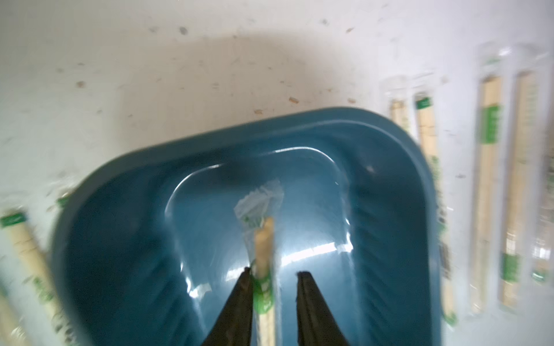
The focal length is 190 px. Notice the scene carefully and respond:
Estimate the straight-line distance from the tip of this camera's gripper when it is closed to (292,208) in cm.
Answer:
5.8

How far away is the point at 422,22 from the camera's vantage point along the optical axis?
0.136 meters

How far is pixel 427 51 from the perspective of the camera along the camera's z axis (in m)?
0.140

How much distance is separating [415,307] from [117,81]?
0.746 ft

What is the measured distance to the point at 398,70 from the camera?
0.140 meters

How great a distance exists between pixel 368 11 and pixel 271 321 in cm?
18.4

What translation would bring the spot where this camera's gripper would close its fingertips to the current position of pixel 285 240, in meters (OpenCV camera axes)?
(0.007, 0.000, 0.055)

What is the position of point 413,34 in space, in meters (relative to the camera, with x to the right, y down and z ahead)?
(0.096, -0.091, 0.137)

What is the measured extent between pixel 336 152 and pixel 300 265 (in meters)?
0.088

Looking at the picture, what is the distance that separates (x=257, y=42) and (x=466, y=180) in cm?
19.8

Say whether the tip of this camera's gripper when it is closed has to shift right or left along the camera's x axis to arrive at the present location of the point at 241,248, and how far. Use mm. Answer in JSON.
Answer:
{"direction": "left", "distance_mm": 27}

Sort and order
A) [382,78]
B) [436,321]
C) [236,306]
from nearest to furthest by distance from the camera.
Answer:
1. [236,306]
2. [436,321]
3. [382,78]

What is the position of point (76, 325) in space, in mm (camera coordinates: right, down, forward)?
(-82, 59, 78)

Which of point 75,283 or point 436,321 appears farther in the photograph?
point 436,321

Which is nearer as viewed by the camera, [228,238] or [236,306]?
[236,306]

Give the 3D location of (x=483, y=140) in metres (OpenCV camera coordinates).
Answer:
(0.171, -0.024, 0.160)

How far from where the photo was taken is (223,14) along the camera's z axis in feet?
0.401

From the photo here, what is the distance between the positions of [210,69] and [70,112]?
92mm

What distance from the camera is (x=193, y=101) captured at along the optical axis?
0.129 meters

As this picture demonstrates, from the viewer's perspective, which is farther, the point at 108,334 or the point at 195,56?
the point at 195,56

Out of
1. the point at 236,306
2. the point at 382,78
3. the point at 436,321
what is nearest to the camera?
the point at 236,306

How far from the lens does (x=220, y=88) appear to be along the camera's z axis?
129 millimetres

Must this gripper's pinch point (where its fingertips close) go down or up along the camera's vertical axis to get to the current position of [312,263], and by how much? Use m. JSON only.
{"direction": "down", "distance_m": 0.019}

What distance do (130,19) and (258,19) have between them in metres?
0.078

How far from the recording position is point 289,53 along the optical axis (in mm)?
129

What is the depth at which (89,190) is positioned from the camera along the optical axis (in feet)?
0.241

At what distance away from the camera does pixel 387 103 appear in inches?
5.63
